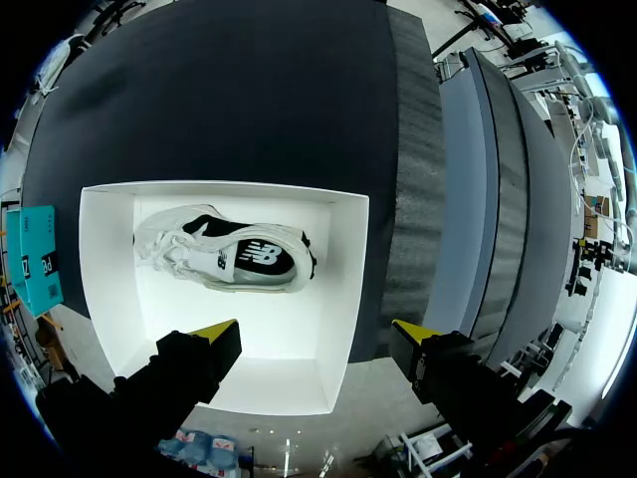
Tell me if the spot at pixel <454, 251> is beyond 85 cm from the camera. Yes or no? No.
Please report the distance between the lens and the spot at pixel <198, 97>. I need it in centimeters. 26.9 cm.
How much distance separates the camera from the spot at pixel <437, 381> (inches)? 2.1 in.
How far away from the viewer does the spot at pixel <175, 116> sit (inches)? 10.5 in.
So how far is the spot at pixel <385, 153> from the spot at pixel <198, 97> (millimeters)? 363 mm.
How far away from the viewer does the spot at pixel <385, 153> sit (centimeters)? 34.0 cm.
